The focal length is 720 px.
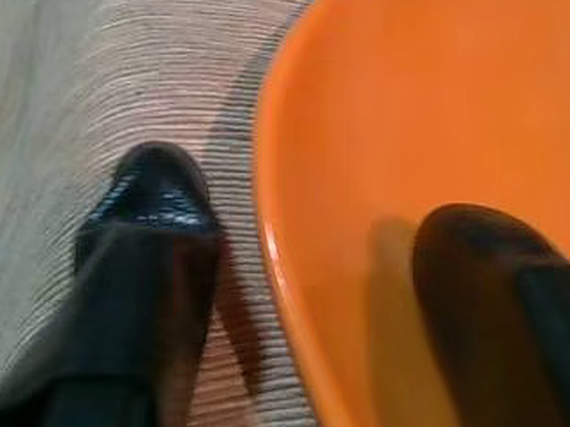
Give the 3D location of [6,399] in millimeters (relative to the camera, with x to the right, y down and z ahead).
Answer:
(-26, 18, 67)

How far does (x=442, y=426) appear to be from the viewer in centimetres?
9.9

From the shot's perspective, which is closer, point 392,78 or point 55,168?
point 55,168

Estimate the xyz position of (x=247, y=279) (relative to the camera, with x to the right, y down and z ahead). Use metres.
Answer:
(-0.006, 0.010, 0.107)

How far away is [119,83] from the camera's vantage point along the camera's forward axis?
12.7cm

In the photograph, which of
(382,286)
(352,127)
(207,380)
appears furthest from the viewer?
(352,127)

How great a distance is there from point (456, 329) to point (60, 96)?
0.292 feet

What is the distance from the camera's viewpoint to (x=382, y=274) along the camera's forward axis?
11.7 centimetres

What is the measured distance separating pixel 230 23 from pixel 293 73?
1.05 inches

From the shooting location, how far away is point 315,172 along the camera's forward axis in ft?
0.396

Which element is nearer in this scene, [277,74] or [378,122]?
[277,74]

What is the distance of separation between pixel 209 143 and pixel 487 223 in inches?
1.88

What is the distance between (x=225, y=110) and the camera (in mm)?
126

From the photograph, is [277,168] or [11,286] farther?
[11,286]

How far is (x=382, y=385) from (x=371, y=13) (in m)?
0.084

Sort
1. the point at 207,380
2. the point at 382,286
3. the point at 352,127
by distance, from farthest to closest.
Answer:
1. the point at 352,127
2. the point at 382,286
3. the point at 207,380

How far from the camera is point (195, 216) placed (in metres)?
0.101

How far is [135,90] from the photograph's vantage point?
12.5 cm

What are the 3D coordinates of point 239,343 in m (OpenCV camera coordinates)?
(-0.006, 0.018, 0.099)

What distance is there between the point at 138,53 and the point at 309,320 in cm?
6.5

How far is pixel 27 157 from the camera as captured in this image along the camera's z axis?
15.2cm

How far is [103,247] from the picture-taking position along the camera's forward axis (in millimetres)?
88
